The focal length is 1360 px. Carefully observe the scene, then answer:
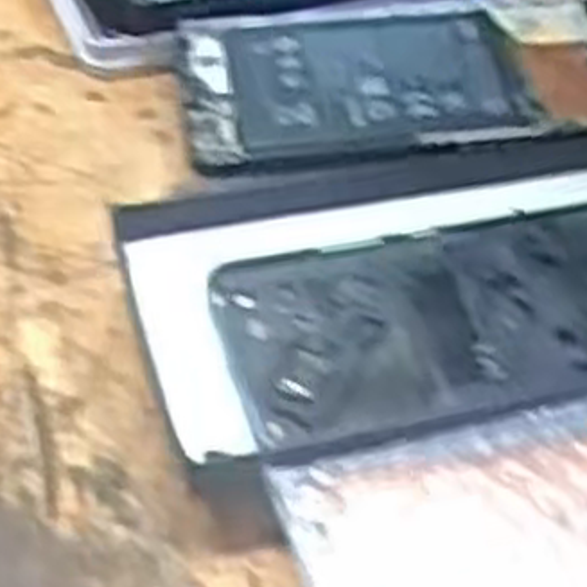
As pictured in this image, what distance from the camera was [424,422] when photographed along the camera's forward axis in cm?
36.8

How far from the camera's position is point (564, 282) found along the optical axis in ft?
1.354

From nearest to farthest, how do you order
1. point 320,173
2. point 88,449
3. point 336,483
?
point 336,483, point 88,449, point 320,173

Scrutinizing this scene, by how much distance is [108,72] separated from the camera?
51.7 cm

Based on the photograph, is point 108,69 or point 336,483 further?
point 108,69

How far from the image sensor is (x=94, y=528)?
374mm

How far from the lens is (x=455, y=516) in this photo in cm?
34.6

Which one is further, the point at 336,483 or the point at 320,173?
the point at 320,173

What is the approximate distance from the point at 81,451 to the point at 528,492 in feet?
0.419

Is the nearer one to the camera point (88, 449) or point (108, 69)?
point (88, 449)

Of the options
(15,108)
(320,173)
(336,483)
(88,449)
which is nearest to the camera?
(336,483)

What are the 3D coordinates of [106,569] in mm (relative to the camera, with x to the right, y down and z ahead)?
(-49, 73, 365)

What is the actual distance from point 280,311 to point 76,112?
0.472 feet

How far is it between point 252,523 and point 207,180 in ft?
0.409

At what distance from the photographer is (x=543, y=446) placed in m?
0.364

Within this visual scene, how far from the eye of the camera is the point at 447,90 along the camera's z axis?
461mm

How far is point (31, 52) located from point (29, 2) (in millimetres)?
38

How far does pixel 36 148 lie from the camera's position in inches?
19.15

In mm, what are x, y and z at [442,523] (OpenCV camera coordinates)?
(38, 58, 344)

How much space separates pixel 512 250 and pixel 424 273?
30 millimetres

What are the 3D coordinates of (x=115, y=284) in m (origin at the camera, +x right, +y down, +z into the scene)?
(-0.056, -0.003, 0.440)

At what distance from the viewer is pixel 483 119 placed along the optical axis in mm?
458

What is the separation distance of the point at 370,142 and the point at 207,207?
61 millimetres
